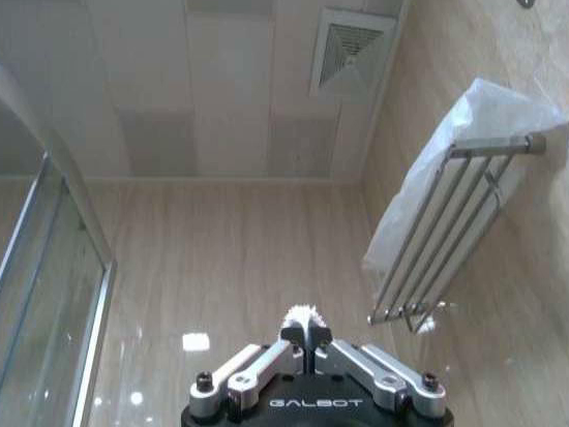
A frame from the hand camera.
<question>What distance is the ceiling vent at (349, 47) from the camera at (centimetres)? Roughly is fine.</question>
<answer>124</answer>
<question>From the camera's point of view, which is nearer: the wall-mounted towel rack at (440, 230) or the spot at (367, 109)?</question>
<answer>wall-mounted towel rack at (440, 230)</answer>
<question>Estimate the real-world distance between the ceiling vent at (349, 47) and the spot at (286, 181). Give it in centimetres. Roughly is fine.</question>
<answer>56</answer>
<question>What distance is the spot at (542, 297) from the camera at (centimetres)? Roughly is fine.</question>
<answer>65</answer>
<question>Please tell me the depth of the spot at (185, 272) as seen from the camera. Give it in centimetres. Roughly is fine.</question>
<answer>133</answer>
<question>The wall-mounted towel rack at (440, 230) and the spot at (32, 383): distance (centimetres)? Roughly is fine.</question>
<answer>104</answer>
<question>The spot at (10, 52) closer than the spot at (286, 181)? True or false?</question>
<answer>True.</answer>
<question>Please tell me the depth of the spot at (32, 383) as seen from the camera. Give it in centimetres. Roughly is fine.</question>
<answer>84</answer>
